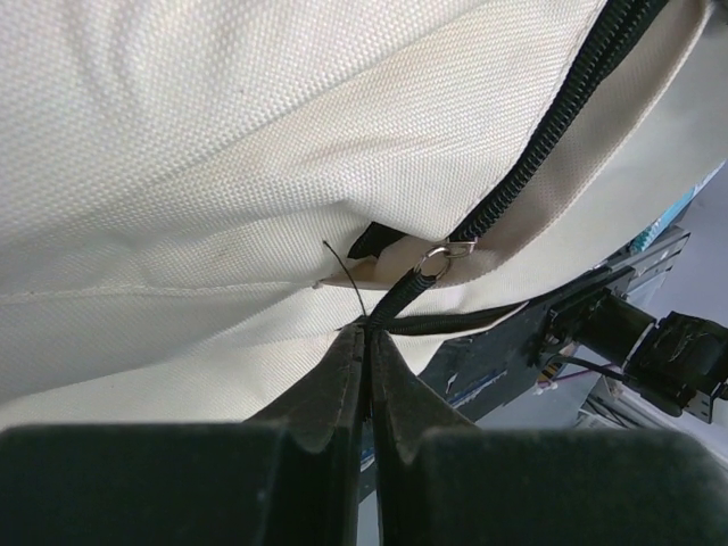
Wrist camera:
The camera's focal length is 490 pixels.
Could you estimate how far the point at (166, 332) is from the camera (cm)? 13.5 cm
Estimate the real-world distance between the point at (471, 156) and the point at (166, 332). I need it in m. 0.094 m
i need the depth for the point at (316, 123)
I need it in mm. 104 mm
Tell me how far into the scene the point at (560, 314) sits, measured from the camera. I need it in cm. 45.9 cm
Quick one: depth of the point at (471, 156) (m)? 0.122 m
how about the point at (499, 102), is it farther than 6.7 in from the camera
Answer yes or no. no
